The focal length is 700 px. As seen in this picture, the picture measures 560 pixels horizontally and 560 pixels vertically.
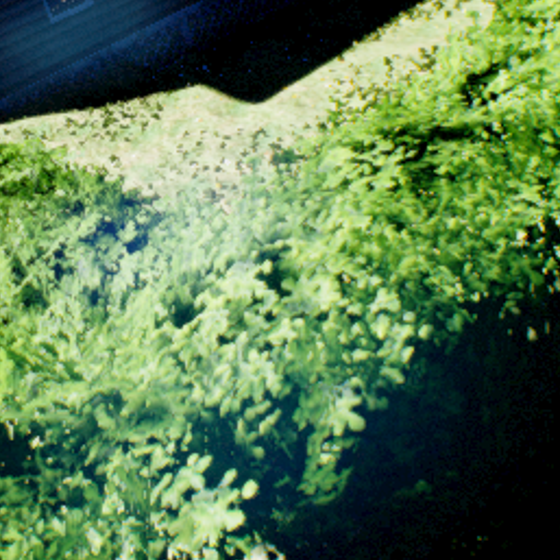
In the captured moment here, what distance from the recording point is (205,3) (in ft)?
47.3

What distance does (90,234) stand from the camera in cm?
559

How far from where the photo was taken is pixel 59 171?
19.3 ft

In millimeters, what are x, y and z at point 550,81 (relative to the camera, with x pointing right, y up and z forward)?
(1514, 1167, 4297)

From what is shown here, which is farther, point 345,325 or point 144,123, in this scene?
point 144,123

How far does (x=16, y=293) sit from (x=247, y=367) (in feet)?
9.60

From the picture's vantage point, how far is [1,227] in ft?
17.7

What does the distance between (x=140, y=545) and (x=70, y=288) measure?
2536mm

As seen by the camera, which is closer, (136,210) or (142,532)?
(142,532)

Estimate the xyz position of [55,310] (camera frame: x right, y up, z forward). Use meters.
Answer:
(-1.49, -0.21, 4.59)

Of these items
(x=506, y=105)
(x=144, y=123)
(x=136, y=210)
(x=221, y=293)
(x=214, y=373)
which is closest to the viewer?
(x=214, y=373)

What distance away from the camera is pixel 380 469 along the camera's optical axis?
11.0ft

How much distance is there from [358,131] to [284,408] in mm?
1594

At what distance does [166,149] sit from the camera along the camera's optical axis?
9970 millimetres

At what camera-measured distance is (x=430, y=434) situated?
10.9ft

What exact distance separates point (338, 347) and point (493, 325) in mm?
874

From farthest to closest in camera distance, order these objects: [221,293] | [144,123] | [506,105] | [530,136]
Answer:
[144,123]
[506,105]
[530,136]
[221,293]

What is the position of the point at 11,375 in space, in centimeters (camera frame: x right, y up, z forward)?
(-114, -41, 297)

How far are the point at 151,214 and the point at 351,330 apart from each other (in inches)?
96.1

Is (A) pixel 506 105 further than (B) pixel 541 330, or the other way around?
(A) pixel 506 105

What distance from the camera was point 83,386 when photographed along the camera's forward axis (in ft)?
8.50

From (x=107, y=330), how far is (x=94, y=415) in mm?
1566

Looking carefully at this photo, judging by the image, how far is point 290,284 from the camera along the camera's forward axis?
10.2 ft
